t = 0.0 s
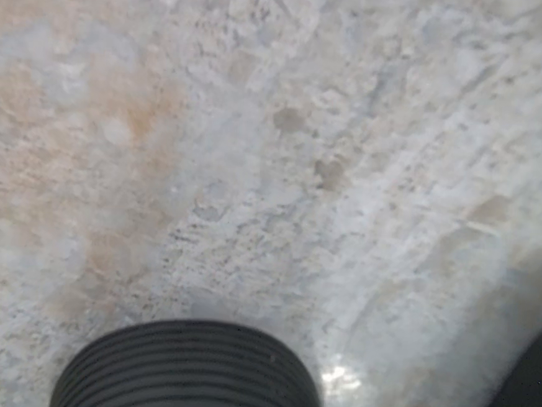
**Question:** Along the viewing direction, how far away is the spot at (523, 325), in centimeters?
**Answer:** 10.3cm

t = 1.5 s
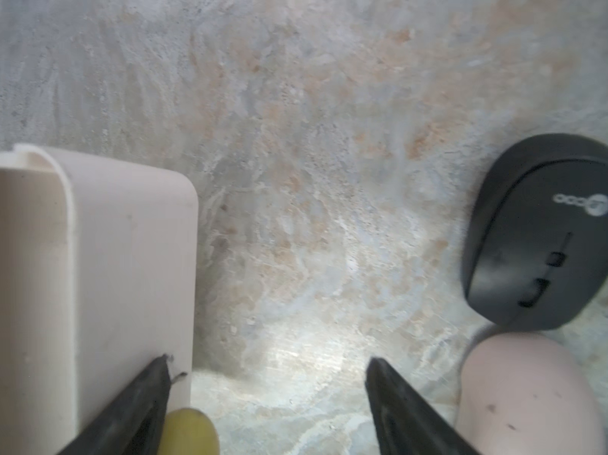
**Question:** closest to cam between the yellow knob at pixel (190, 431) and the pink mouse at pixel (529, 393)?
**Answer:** the yellow knob

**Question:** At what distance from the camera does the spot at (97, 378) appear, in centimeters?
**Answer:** 6.5cm

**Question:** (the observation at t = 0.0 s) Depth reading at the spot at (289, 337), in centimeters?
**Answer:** 9.7cm

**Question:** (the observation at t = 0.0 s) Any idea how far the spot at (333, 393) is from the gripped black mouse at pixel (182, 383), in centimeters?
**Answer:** 4.3cm

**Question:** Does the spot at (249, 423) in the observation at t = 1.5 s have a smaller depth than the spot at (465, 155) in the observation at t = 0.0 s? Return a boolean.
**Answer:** false

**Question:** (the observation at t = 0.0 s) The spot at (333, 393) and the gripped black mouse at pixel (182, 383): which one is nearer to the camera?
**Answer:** the gripped black mouse at pixel (182, 383)

